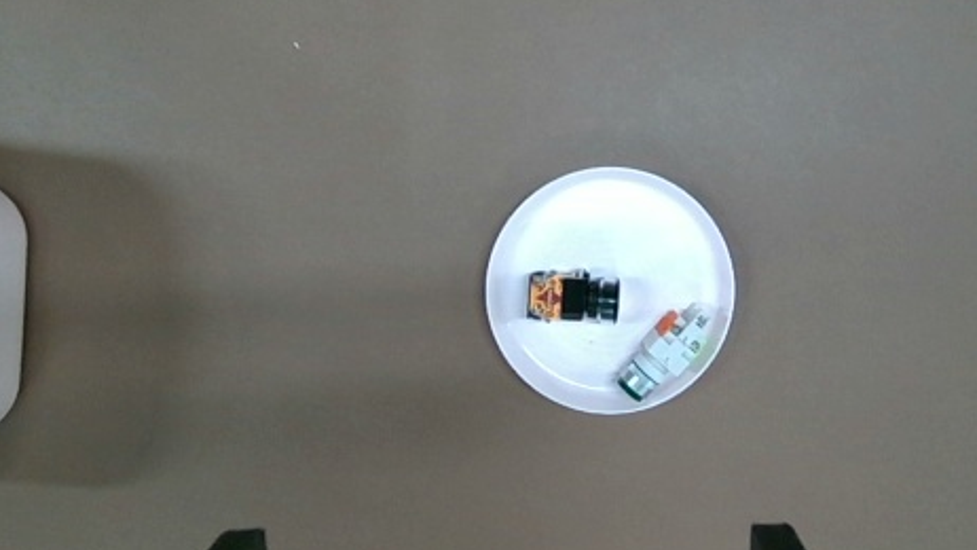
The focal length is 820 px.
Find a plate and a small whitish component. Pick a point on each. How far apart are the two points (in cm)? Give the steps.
Plate: at (607, 221), depth ≈ 61.5 cm
Small whitish component: at (677, 337), depth ≈ 59.6 cm
Gap across the image ≈ 9.9 cm
Depth gap = 61.5 − 59.6 = 1.9 cm
Total distance = √(gap across the image² + depth gap²) = √(9.9² + 1.9²) = 10.1 cm
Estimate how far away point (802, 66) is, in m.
0.609
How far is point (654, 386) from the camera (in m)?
0.601
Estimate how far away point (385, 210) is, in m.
0.618
